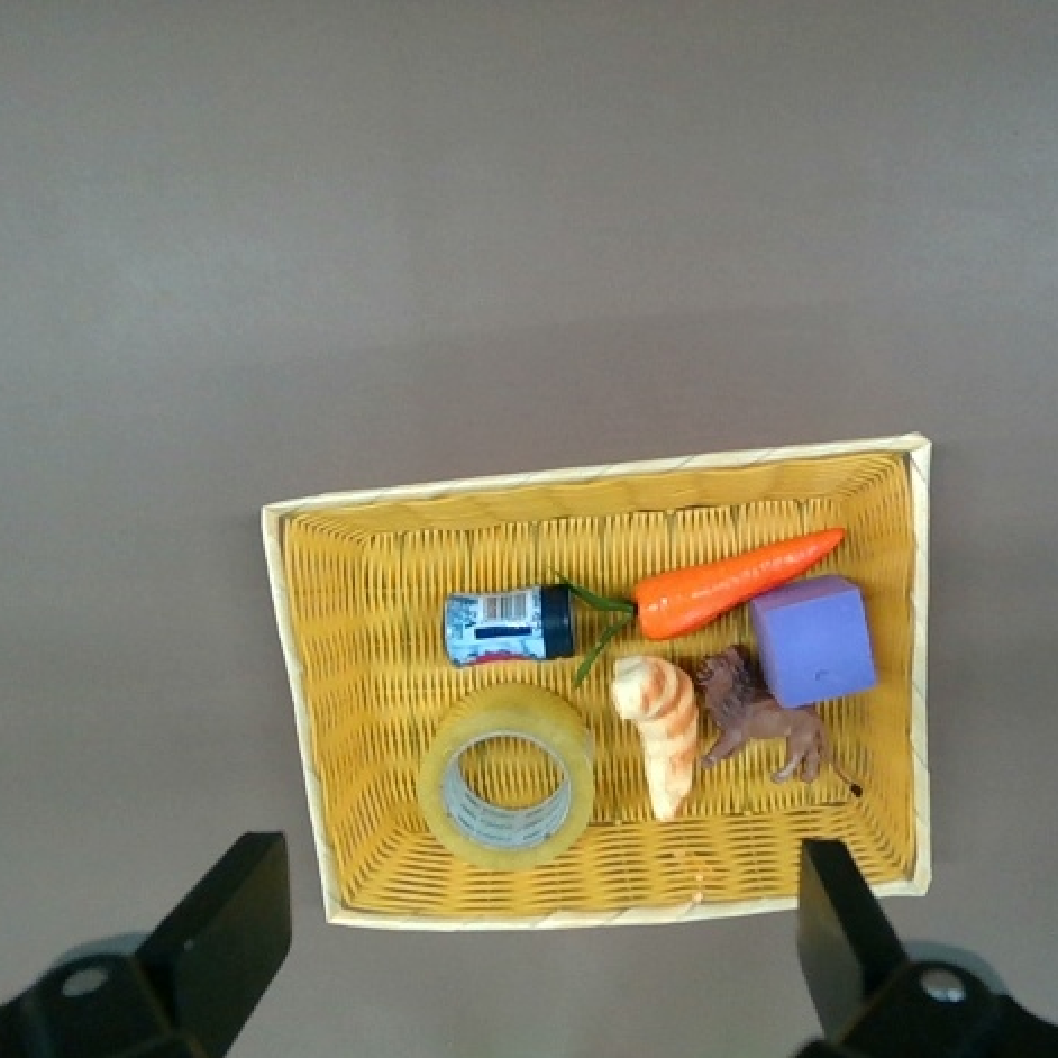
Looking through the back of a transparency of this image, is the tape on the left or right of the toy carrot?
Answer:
right
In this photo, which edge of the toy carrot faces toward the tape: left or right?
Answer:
left
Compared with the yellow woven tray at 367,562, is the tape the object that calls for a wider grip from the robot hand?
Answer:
no
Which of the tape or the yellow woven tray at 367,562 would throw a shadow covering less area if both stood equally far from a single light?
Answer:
the tape
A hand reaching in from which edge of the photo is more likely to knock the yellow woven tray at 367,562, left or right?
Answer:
left
